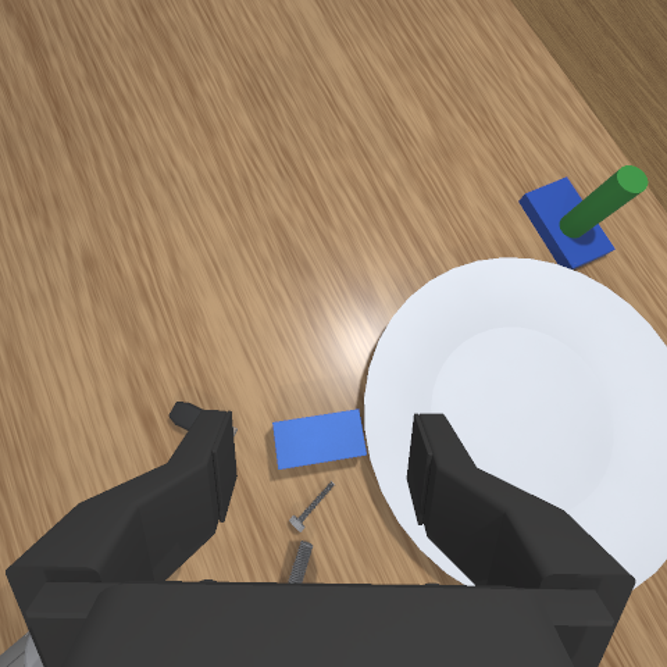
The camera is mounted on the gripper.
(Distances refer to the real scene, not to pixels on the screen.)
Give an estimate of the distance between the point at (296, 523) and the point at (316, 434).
Roughly 52 mm
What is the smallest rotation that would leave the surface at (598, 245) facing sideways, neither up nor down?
Roughly 90°
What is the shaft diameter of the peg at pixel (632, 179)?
Roughly 19 mm
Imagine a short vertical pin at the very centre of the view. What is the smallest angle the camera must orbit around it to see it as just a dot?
Roughly 15°
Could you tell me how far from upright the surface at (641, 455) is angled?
Roughly 70°
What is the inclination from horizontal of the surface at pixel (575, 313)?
Roughly 16°
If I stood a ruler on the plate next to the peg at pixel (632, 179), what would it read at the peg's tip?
Roughly 55 mm
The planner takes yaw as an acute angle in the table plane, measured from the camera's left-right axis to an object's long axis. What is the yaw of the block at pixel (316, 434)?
Roughly 9°
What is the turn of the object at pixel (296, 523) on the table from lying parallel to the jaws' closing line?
Roughly 47°
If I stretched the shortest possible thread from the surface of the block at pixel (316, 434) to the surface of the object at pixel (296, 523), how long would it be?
Roughly 12 mm
